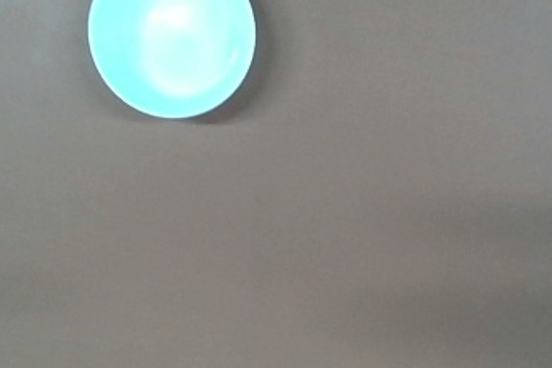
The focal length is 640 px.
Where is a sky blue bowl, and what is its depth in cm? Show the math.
Pixel: (171, 13)
Edge pixels: (89, 31), (254, 31)
Size in the image = 254 - 89 = 165 px
True size ≈ 12.1 cm
Depth = focal length · true size / size in the image = 640 · 12.1 / 165 = 46.9 cm
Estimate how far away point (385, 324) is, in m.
0.524
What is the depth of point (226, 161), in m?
0.508
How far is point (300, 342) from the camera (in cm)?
52.9
